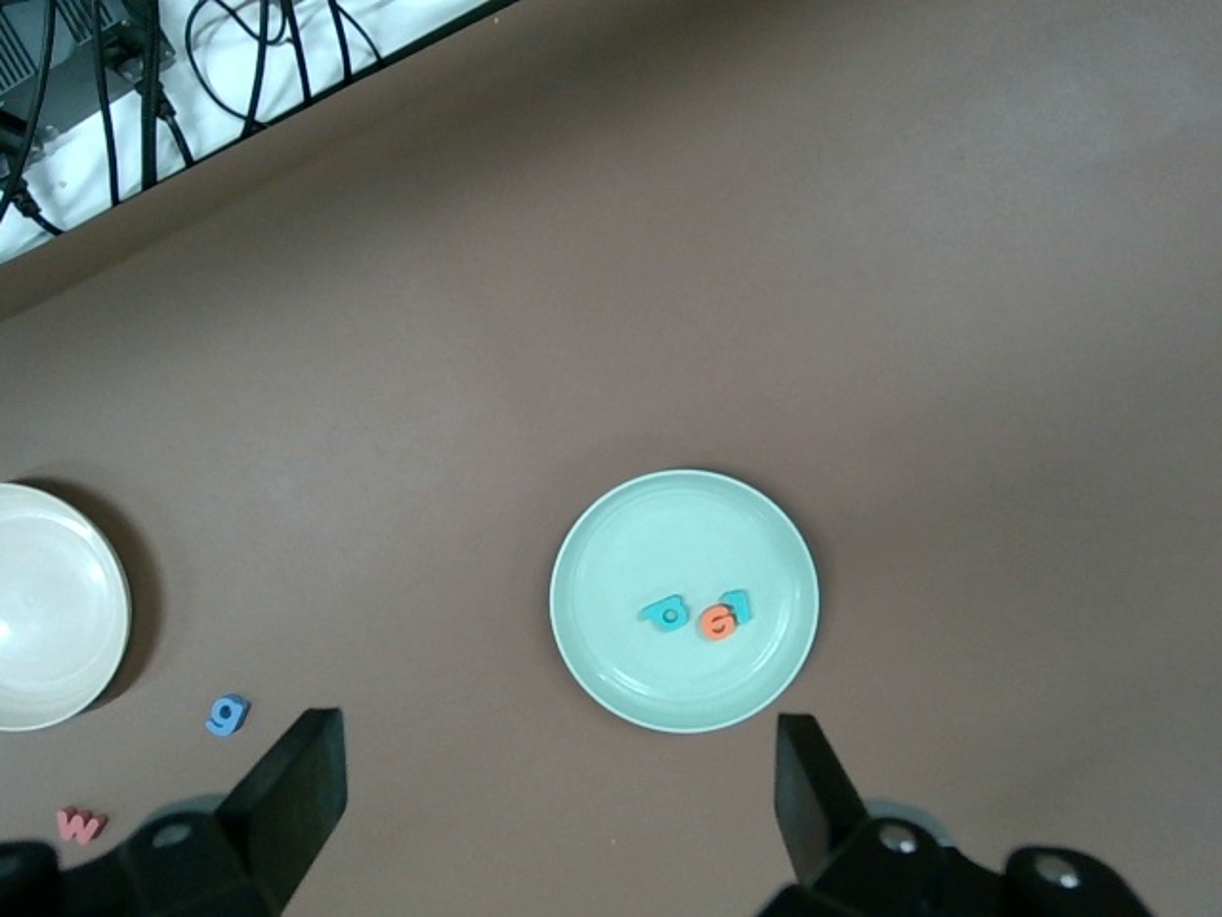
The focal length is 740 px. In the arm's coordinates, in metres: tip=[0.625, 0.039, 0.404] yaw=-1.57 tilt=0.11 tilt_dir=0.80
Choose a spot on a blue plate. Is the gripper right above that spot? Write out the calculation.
Blue plate: at (684, 583)
Spot straight below the gripper: (638, 518)
Error right in the image ≈ 0.035 m
Error up in the image ≈ -0.051 m
Image right, in the arm's axes = (cos(yaw), sin(yaw)) = (cos(-1.57), sin(-1.57)) = (0.001, -1.000)
Image up, in the arm's axes = (-sin(yaw), cos(yaw)) = (1.000, 0.001)
Move = error right × image right + error up × image up = 0.035 × (0.001, -1.000) + (-0.051) × (1.000, 0.001) = (-0.051, -0.035) m
Goal = tip + move = (0.625, 0.039) + (-0.051, -0.035) = (0.574, 0.004) m
Distance to move = √((-0.051)² + (-0.035)²) = 0.062 m
Lined up (within 0.02 m)? 0.062 ≥ 0.02, so no
